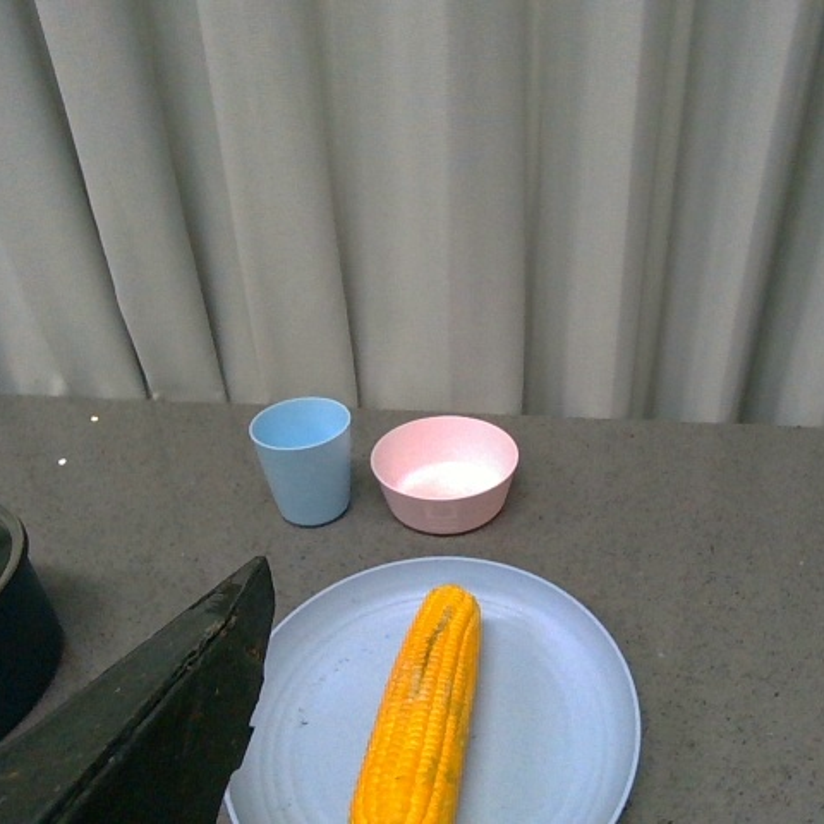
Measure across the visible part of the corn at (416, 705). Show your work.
Actual size ≈ 4.7 cm
Edges: (382, 700), (470, 715)
Size in the image = √((470 - 382)² + (715 - 700)²) = 89 px
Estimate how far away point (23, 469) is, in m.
0.64
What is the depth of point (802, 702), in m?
0.41
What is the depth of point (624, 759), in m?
0.35
